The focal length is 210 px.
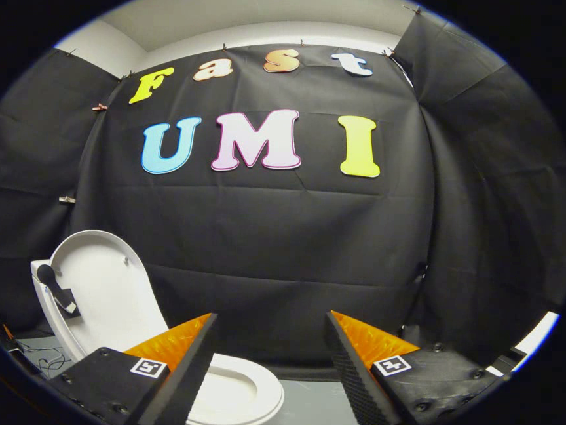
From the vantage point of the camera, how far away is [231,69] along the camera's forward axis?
3.184 ft

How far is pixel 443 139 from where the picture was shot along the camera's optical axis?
0.67 meters

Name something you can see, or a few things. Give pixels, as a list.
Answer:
- toilet seat (236, 393)
- toilet lid (101, 282)
- small dark fitting (57, 289)
- floor (318, 406)

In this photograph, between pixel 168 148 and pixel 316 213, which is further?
pixel 168 148

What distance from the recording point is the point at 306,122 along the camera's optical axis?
0.83 metres

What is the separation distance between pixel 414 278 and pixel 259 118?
99.4cm

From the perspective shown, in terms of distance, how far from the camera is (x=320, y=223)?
74.2cm

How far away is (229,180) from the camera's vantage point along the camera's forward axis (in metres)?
0.81

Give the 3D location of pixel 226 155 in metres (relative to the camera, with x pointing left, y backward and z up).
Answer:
(0.228, -0.830, 0.269)

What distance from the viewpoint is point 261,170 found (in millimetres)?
803

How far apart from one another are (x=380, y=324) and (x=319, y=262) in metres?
0.39

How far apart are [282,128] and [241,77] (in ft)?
1.67

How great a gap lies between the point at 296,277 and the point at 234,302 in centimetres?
25.6

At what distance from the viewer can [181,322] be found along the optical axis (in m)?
0.71

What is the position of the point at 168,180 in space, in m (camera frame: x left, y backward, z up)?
(0.497, -0.839, 0.172)

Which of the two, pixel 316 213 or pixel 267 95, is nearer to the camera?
pixel 316 213

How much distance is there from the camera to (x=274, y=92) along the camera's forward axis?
886 millimetres
